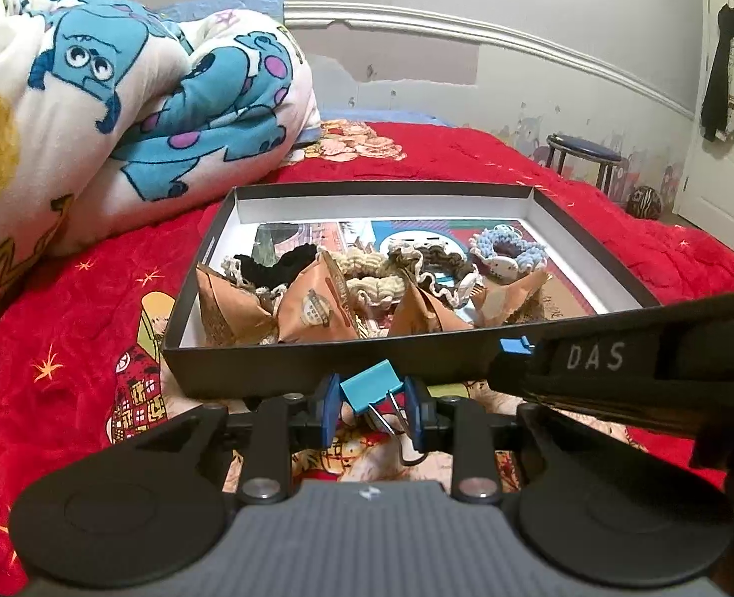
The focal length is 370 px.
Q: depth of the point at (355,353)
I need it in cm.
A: about 17.9 cm
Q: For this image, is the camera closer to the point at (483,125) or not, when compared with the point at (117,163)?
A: no
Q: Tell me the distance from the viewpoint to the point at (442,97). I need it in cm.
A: about 119.7 cm
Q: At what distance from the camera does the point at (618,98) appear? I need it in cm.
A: about 139.3 cm
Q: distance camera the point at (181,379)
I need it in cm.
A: about 17.7 cm
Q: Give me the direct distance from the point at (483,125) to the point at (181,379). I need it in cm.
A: about 145.6 cm
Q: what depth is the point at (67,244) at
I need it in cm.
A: about 28.3 cm
